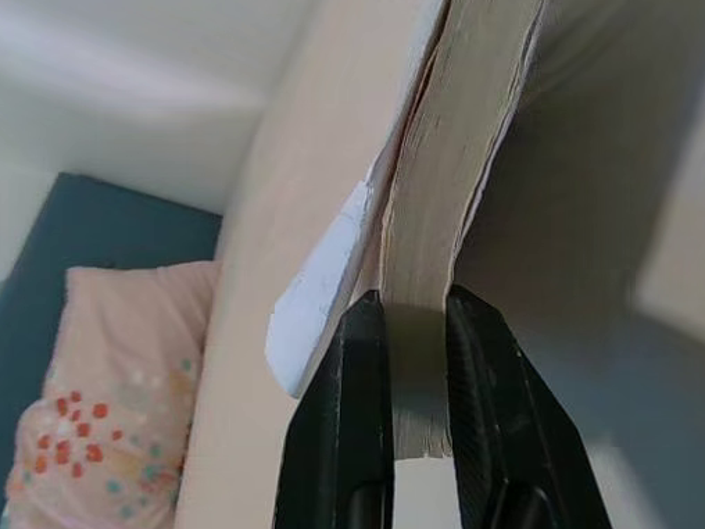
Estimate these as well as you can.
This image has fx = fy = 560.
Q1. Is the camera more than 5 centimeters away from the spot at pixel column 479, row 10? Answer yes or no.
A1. Yes

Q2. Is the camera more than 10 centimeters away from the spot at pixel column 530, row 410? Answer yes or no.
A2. No

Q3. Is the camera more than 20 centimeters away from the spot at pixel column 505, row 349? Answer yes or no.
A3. No

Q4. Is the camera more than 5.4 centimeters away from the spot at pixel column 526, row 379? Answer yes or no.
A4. Yes

